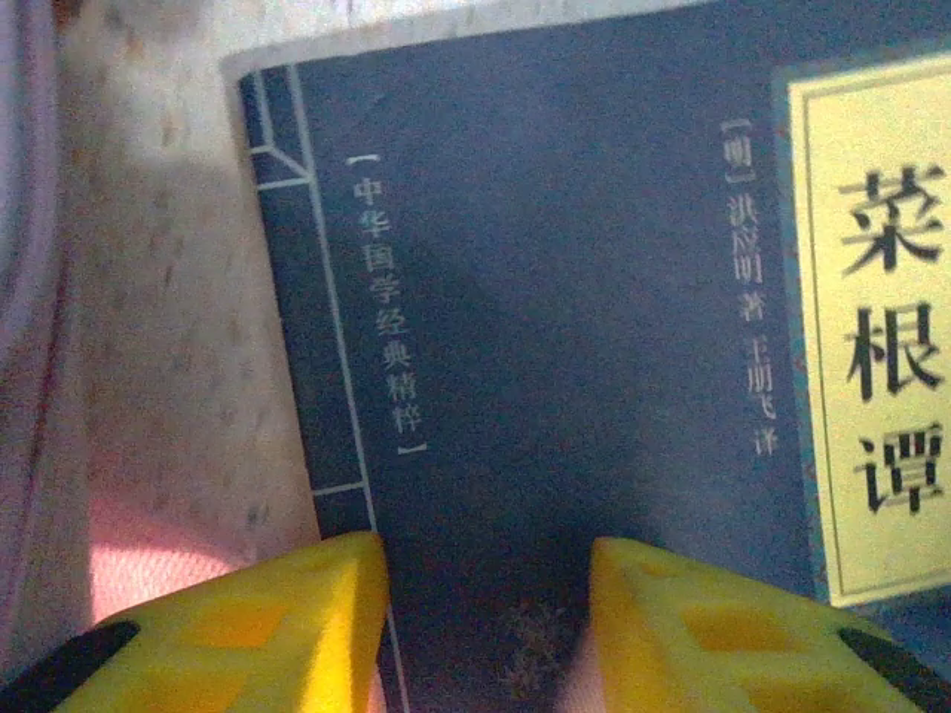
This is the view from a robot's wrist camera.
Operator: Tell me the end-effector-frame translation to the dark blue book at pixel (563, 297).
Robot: Shift 1.3 cm right, 3.9 cm up and 2.0 cm forward.
